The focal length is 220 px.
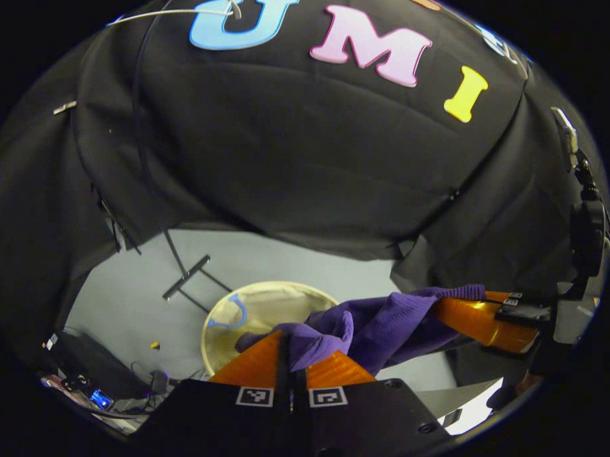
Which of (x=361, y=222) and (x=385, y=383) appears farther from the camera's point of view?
(x=361, y=222)

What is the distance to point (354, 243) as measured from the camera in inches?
44.42

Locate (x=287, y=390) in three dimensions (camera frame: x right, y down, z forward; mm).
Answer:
(-6, 79, 67)

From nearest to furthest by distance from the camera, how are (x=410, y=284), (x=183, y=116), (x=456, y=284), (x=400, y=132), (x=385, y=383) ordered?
(x=385, y=383) → (x=183, y=116) → (x=400, y=132) → (x=456, y=284) → (x=410, y=284)

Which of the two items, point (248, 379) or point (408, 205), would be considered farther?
point (408, 205)

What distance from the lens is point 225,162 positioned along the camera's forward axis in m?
0.709

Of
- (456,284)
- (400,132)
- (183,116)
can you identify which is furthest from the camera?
(456,284)

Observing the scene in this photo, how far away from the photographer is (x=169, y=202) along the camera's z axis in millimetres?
797

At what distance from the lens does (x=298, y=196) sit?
2.805ft

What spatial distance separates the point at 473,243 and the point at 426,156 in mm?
543

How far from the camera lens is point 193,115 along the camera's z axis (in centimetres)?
54.6

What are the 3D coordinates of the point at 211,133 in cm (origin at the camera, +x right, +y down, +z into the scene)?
(-30.9, -36.8, 61.0)

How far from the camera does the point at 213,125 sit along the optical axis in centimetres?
58.8

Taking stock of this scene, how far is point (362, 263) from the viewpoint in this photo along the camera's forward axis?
1.157 metres

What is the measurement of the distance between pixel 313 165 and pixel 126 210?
0.923 metres

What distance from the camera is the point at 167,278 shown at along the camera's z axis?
75.9cm

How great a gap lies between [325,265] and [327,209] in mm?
339

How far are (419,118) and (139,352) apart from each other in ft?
4.668

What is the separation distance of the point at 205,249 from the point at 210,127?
23.88 inches

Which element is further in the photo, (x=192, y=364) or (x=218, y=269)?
(x=218, y=269)

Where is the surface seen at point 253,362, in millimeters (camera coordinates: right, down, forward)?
(-26, 80, 90)

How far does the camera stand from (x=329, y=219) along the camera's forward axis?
97.4 centimetres

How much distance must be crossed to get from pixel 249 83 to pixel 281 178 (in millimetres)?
411
